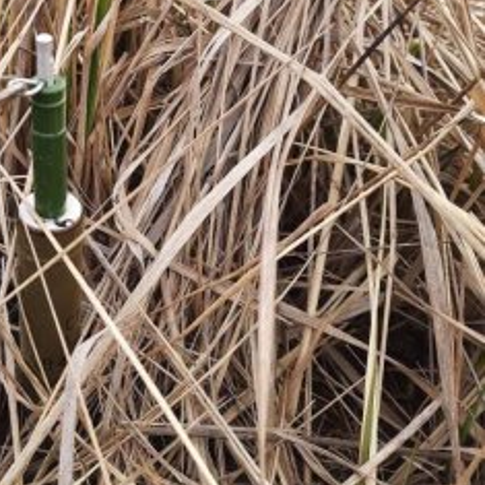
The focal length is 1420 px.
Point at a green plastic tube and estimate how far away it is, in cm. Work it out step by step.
Position in the image: (50, 147)
Opposite edges: (48, 217), (50, 77)
Apparent span = √((50 - 48)² + (217 - 77)²) = 140 px
Physical span ≈ 7.5 cm
Depth = focal length · physical span / apparent span = 1420 · 7.5 / 140 = 76.1 cm
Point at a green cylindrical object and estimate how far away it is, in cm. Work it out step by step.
Position in the image: (50, 289)
Opposite edges: (48, 382), (69, 197)
Apparent span = √((69 - 48)² + (382 - 197)²) = 186 px
Physical span ≈ 10.7 cm
Depth = focal length · physical span / apparent span = 1420 · 10.7 / 186 = 81.7 cm
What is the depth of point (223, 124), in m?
0.900
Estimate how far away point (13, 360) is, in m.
0.837
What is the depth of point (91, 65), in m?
0.860
